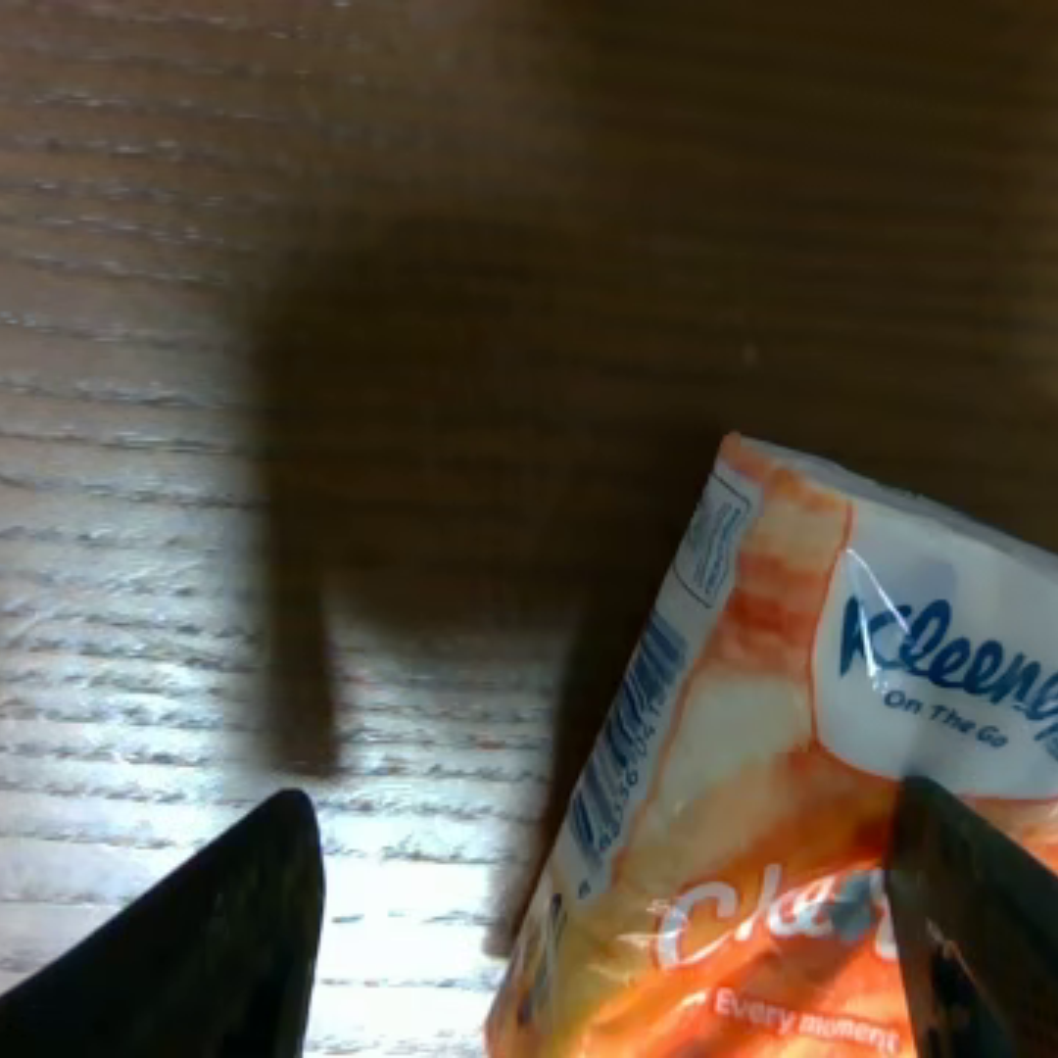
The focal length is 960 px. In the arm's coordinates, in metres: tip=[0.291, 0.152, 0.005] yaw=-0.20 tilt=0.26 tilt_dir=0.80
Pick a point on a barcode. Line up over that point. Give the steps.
Barcode: at (615, 765)
Where the gripper would land: (588, 874)
Error right in the picture: about 0.004 m
Error up in the picture: about 0.009 m
Picture right, in the arm's axes = (cos(yaw), sin(yaw)) = (cos(-0.20), sin(-0.20)) = (0.980, -0.199)
Picture up, in the arm's axes = (-sin(yaw), cos(yaw)) = (0.199, 0.980)
Move = error right * picture right + error up * picture up = 0.004 * (0.980, -0.199) + 0.009 * (0.199, 0.980) = (0.006, 0.008) m
Goal = tip + move = (0.291, 0.152) + (0.006, 0.008) = (0.297, 0.160) m
Length of the move = sqrt(0.006^2 + 0.008^2) = 0.010 m
Lined up to begin with (within 0.02 m)? 0.010 < 0.02, so yes
